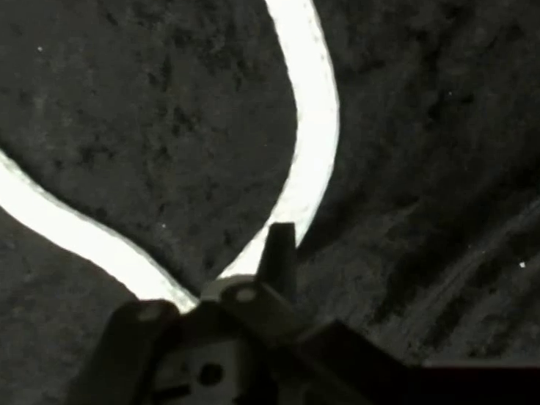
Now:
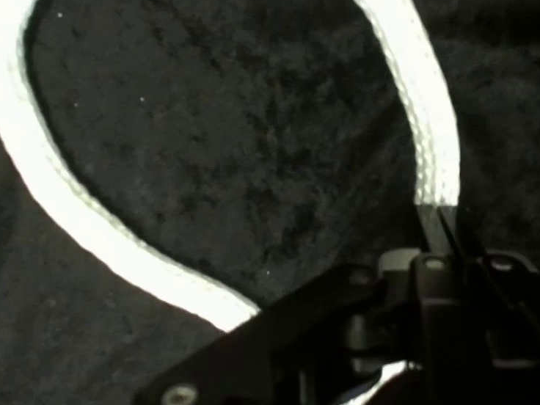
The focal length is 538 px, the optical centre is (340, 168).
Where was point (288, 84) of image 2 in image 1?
[183, 44]
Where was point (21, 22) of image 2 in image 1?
out of view
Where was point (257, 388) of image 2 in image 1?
on the gripper
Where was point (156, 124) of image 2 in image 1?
[53, 74]
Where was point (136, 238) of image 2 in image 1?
[33, 184]
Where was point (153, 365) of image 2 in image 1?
[53, 305]
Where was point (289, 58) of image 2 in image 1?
[183, 17]
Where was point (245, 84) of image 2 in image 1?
[140, 41]
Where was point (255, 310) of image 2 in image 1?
[148, 260]
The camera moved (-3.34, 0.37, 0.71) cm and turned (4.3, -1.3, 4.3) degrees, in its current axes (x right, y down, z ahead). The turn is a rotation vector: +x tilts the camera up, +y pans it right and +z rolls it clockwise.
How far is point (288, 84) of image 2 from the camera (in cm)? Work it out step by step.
In image 1: (183, 44)
Lens distortion: small
Corrected for the turn = (183, 44) rotated by (-4.3, 1.3, -4.3) degrees = (191, 98)
Shift in x = 191 - 288 = -97 px
Pixels from centre = 191 - 340 = -149 px
Depth = (focal length * move right - pixels from centre * move ahead) / shift = (538 * (-3.34) - (-149) * 0.71) / (-97) = (-1796.92 - (-105.79)) / (-97) = -1691.13 / (-97) = 17.4 cm
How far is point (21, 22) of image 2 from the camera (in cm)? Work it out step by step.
In image 1: out of view, so can't triangulate
Depth by eye ~ 16.9 cm
